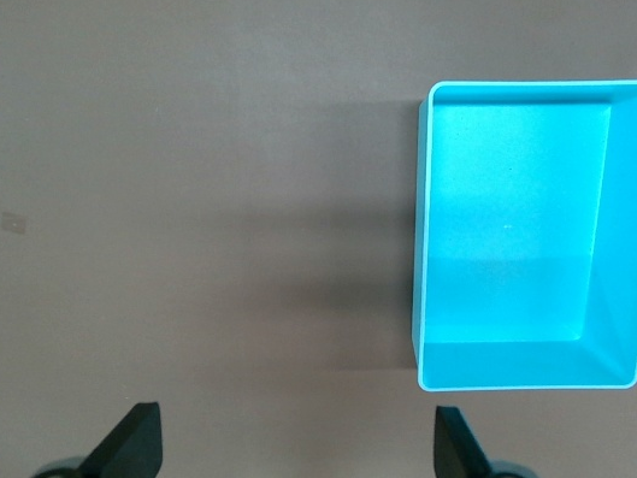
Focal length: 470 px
Q1. If you stretched a string from point [625, 350] straight to point [301, 229], how long would it be, in millimeters? Tell me briefly.
A1. They're about 392mm apart.

Q2. I want to know how far the box at [632, 235] is from the camera. I need it in millimeters. Tell me briefly.
A2. 488mm, roughly.

Q3. Can you estimate how far the box at [632, 235] is from point [80, 15], in millimeters? Tell me briefly.
A3. approx 647mm

Q4. From the camera, how far is point [9, 201], in millimeters? Tell me briefly.
A4. 568mm, roughly.

